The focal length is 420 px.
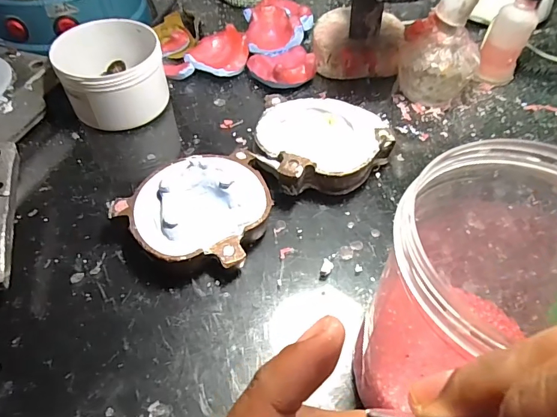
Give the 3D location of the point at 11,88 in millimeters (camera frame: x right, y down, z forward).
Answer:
(-225, -101, 354)

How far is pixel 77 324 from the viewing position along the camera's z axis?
276 millimetres

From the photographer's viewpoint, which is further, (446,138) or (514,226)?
(446,138)

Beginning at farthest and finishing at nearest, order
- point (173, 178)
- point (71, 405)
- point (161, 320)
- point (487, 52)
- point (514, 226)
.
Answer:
point (487, 52)
point (173, 178)
point (161, 320)
point (71, 405)
point (514, 226)

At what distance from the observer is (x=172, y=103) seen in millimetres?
417

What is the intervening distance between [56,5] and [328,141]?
28.0cm

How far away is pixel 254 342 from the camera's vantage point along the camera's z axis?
0.895 ft

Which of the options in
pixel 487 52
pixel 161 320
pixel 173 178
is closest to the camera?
pixel 161 320

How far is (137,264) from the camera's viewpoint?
1.001 ft

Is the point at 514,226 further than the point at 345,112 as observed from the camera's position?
No

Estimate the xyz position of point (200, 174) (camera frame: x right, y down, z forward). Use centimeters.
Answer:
(-5.9, -2.6, 31.8)

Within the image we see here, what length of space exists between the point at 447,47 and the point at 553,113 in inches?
5.43

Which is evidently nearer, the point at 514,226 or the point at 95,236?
the point at 514,226

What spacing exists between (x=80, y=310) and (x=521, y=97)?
0.454 meters

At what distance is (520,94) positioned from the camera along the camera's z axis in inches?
17.46

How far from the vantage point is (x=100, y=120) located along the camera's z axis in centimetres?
37.4

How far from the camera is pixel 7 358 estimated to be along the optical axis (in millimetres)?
265

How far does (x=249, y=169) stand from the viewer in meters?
0.327

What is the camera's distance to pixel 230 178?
1.045ft

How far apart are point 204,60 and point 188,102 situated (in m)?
0.060

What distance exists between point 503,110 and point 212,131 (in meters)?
0.292

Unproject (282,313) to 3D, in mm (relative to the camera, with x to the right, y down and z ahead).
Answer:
(3, 72, 286)

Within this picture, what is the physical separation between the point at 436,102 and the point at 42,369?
1.306 ft
